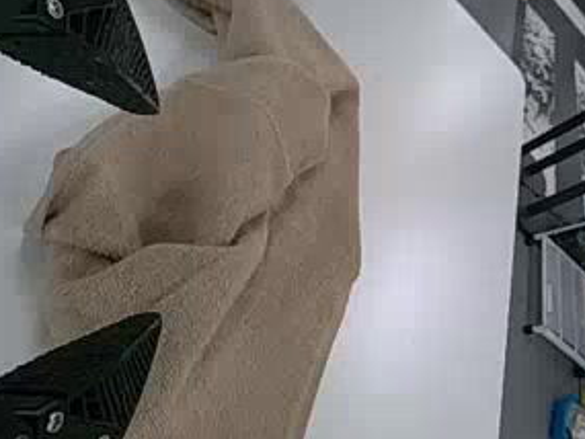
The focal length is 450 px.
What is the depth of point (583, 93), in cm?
384.9
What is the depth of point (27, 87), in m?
0.299
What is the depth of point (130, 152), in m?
0.291
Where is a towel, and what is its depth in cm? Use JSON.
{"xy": [216, 173], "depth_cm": 30.8}
